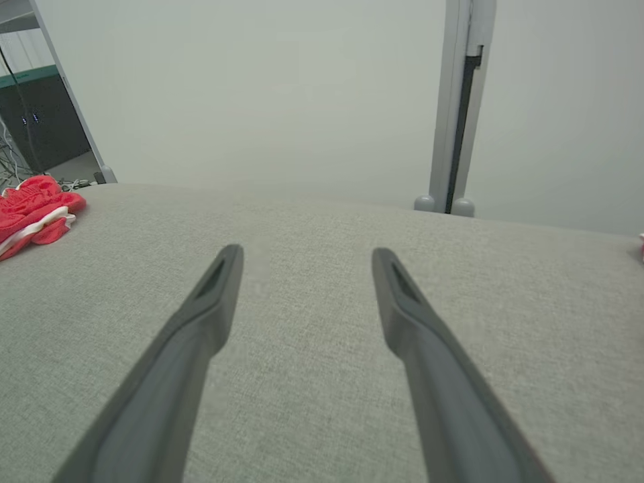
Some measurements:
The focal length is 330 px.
**Which is farther away in this picture, the spot at 484,27 or the spot at 349,414?**
the spot at 484,27

**For this image, determine the depth of the spot at 492,271. In centimetres, please.**
27.6 cm

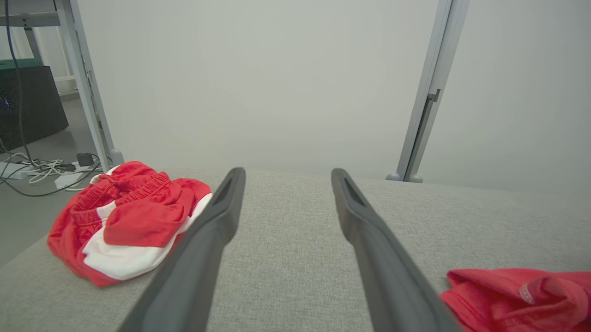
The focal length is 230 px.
**Which is farther away in this picture, the spot at 384,112 or the spot at 474,239?**
the spot at 384,112

**For this image, determine the depth of the spot at 353,148. In centimetres, please.**
69.8 cm

